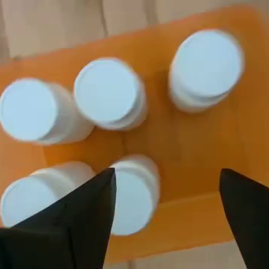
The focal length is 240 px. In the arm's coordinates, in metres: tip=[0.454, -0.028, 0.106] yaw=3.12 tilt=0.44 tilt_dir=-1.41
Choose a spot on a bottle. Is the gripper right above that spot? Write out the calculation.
Bottle: pixel (206, 63)
Going straight down, the gripper lands at: (169, 168)
Gap right in the picture ≈ 0.021 m
Gap up in the picture ≈ 0.059 m
Picture right, in the arm's axes = (cos(yaw), sin(yaw)) = (cos(3.12), sin(3.12)) = (-1.000, 0.022)
Picture up, in the arm's axes = (-sin(yaw), cos(yaw)) = (-0.022, -1.000)
Move = gap right × picture right + gap up × picture up = 0.021 × (-1.000, 0.022) + 0.059 × (-0.022, -1.000) = (-0.022, -0.059) m
New position = tip + move = (0.454, -0.028) + (-0.022, -0.059) = (0.432, -0.087) m
Distance to move = √((-0.022)² + (-0.059)²) = 0.063 m
Lined up (within 0.02 m)? 0.063 ≥ 0.02, so no
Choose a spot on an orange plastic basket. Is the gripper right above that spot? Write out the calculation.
Orange plastic basket: pixel (257, 142)
Going straight down, the gripper lands at: (169, 168)
Gap right in the picture ≈ 0.072 m
Gap up in the picture ≈ 0.022 m
Picture right, in the arm's axes = (cos(yaw), sin(yaw)) = (cos(3.12), sin(3.12)) = (-1.000, 0.022)
Picture up, in the arm's axes = (-sin(yaw), cos(yaw)) = (-0.022, -1.000)
Move = gap right × picture right + gap up × picture up = 0.072 × (-1.000, 0.022) + 0.022 × (-0.022, -1.000) = (-0.072, -0.020) m
New position = tip + move = (0.454, -0.028) + (-0.072, -0.020) = (0.382, -0.048) m
Distance to move = √((-0.072)² + (-0.020)²) = 0.075 m
Lined up (within 0.02 m)? 0.075 ≥ 0.02, so no
